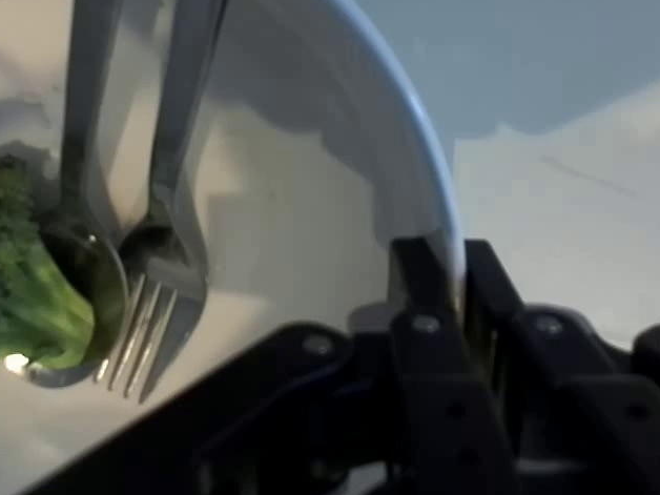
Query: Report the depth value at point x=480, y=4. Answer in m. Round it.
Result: 0.19 metres.
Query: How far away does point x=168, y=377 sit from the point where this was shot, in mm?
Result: 234 millimetres.
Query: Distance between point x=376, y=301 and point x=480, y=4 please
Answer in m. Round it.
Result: 0.08 metres.
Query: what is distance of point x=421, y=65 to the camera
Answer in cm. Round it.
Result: 20 centimetres.
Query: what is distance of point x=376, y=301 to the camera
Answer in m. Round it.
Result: 0.21 metres.
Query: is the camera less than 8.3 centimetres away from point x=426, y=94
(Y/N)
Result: N.
